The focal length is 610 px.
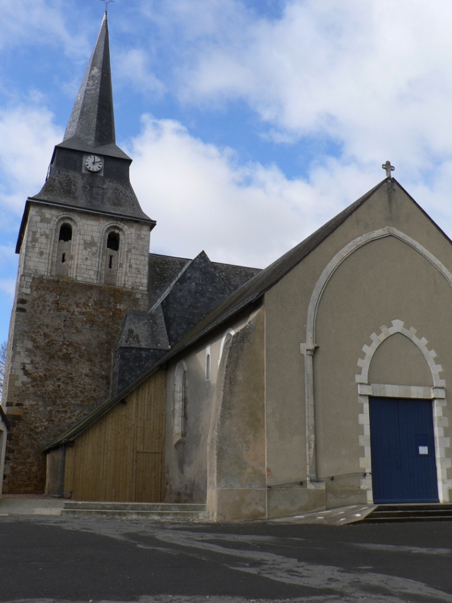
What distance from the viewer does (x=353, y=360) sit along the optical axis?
14.1m

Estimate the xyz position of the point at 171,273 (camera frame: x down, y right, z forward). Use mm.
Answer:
(-1238, -2407, 27062)

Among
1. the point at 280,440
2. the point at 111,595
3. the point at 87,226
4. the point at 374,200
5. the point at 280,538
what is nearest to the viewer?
the point at 111,595

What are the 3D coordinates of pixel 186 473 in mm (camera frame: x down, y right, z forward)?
(4821, -1101, 17062)

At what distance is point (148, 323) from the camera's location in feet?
76.7

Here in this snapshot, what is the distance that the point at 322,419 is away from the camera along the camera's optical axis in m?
13.3

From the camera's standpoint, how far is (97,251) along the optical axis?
2497 centimetres

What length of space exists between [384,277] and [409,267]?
85 centimetres

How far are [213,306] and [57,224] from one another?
7.23 metres

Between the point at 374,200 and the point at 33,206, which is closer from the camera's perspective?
the point at 374,200

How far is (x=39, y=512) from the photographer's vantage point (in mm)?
12984

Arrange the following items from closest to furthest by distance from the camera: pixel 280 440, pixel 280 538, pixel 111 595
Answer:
1. pixel 111 595
2. pixel 280 538
3. pixel 280 440

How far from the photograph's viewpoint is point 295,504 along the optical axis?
41.2ft

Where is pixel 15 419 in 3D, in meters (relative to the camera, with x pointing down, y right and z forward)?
(4.16, -7.44, 21.55)

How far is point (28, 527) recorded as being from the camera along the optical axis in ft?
31.5

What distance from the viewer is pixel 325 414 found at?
13.4m

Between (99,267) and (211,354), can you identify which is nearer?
(211,354)

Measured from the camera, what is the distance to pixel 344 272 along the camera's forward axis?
48.0 feet

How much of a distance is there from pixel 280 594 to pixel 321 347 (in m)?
8.93

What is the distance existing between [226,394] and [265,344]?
1372 mm

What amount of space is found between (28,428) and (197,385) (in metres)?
7.94

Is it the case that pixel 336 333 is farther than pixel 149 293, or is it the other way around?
pixel 149 293

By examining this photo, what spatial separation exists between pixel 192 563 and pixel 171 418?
12.6 meters
